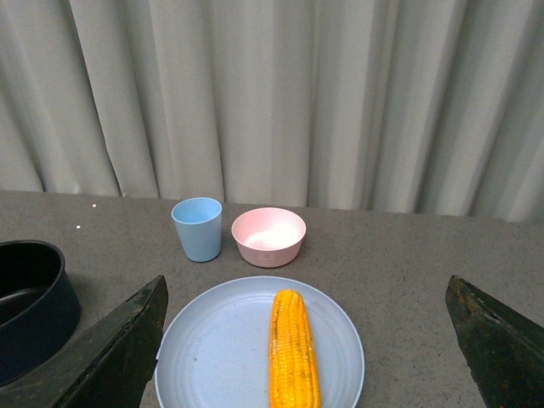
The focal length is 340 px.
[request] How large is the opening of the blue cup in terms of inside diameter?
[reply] around 3 inches
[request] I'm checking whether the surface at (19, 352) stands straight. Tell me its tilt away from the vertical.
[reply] around 11 degrees
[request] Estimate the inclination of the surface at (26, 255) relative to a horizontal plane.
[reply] around 86 degrees
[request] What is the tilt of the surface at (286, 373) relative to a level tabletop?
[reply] around 13 degrees
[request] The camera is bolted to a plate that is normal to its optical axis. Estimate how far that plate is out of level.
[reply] around 61 degrees
